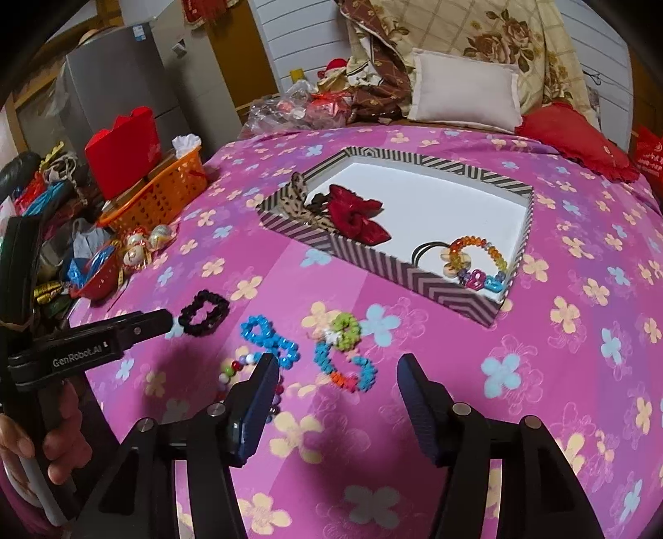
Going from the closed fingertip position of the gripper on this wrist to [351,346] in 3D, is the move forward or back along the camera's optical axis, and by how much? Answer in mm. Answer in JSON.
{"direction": "forward", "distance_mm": 77}

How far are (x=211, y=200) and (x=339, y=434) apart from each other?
0.547m

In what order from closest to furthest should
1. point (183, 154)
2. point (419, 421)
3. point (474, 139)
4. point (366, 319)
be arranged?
1. point (419, 421)
2. point (366, 319)
3. point (474, 139)
4. point (183, 154)

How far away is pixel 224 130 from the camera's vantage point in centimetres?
129.8

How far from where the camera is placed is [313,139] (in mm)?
633

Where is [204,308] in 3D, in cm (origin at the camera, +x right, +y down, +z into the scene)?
(-15.9, 1.6, 28.5)

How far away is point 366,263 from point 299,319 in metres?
0.085

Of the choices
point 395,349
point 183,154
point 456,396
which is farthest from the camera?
point 183,154

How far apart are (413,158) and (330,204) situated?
8.07 inches

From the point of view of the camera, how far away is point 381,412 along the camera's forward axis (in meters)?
0.171

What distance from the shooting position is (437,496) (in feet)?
0.397

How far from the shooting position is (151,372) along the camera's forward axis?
0.239m

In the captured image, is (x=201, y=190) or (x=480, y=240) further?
(x=201, y=190)

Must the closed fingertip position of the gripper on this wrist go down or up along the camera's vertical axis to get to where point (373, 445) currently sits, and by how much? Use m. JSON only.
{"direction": "down", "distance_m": 0.070}

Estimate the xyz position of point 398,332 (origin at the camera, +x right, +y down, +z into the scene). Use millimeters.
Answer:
(55, 32, 210)

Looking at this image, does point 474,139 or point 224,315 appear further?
point 474,139

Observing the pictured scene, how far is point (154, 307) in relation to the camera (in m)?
0.314

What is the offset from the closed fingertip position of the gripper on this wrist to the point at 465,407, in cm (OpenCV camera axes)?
(4.4, 0.2, -5.6)

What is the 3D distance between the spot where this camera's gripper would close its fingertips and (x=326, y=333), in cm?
7.7

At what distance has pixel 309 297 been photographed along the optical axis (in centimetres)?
25.7

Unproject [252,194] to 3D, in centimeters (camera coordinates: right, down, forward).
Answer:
(-15.9, -19.8, 45.8)

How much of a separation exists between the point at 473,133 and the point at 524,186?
333 millimetres

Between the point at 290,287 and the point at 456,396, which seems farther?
the point at 290,287

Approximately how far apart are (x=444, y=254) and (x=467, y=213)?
93 mm

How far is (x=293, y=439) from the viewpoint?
0.171m

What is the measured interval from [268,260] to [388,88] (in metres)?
0.819

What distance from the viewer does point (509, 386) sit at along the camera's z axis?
0.155m
